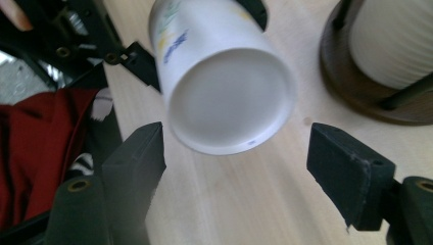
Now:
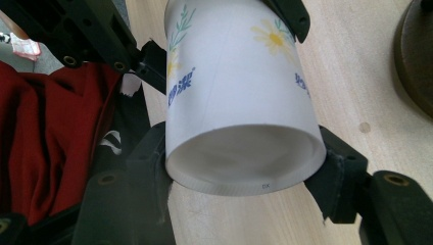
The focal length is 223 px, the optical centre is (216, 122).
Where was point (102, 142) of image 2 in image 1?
[73, 166]
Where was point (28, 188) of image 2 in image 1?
out of view
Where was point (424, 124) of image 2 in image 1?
[349, 113]
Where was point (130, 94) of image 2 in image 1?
[101, 118]
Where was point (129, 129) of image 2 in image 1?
[100, 151]
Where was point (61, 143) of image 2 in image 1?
[28, 171]
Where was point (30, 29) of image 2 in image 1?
moved
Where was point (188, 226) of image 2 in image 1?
[164, 233]
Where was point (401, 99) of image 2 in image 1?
[331, 96]
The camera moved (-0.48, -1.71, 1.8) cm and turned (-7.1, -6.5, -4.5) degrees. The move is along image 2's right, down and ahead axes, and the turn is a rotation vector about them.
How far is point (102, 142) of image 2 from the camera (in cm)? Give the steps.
In image 1: (73, 166)
Lens distortion: small
With the camera's turn undone = (73, 166) rotated by (7.1, 6.5, 4.5) degrees = (106, 127)
Parallax in y = 127 − 142 = -15 px
Pixels from centre = 127 − 122 = 5 px
Depth = (focal length × move down − pixels from centre × move ahead) / parallax = (223 × (-1.71) − 5 × 1.8) / (-15) = (-381.33 − 9) / (-15) = -390.33 / (-15) = 26.0 cm
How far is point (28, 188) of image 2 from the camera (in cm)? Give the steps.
In image 1: out of view, so can't triangulate
Depth by eye ≈ 22.4 cm
